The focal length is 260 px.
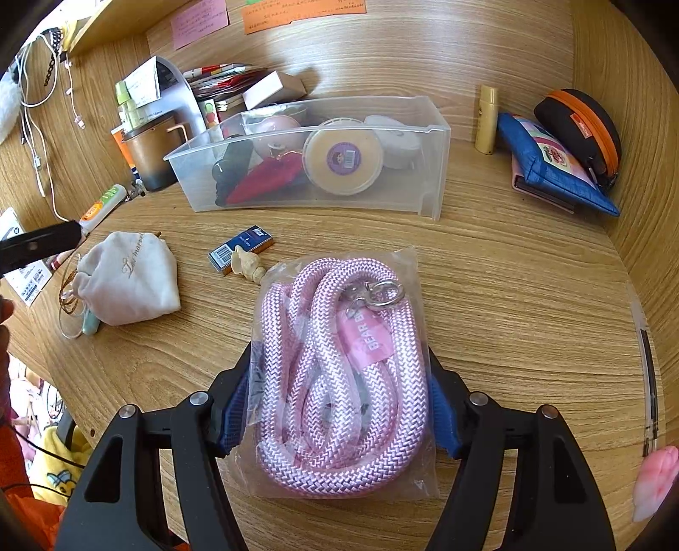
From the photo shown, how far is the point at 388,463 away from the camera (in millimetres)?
69

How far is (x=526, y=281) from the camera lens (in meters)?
0.146

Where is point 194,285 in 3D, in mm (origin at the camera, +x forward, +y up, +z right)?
(177, -2, -106)

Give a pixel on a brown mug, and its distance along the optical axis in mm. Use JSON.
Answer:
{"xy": [147, 155], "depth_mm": 284}

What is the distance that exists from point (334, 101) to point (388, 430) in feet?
1.093

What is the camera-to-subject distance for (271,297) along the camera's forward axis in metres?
0.121

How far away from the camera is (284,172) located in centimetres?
19.9

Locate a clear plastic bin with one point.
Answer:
(433, 140)

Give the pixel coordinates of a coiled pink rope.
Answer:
(340, 373)

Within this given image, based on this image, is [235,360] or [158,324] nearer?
[235,360]

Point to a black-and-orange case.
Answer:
(582, 127)

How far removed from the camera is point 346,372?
97 millimetres

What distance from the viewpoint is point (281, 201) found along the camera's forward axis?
22.5 cm

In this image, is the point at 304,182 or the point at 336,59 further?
the point at 336,59

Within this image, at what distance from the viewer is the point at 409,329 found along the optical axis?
105 mm

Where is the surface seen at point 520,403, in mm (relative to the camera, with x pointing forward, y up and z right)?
(96, -61, 93)

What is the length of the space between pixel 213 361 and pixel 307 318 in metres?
0.065

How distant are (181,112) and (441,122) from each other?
0.384 meters

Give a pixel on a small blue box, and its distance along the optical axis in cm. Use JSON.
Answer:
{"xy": [241, 247], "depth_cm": 17.7}

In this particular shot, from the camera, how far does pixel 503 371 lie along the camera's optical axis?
0.110 metres

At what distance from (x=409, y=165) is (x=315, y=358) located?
0.480 ft

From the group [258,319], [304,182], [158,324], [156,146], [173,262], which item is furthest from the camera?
[156,146]

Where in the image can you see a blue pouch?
(552, 170)
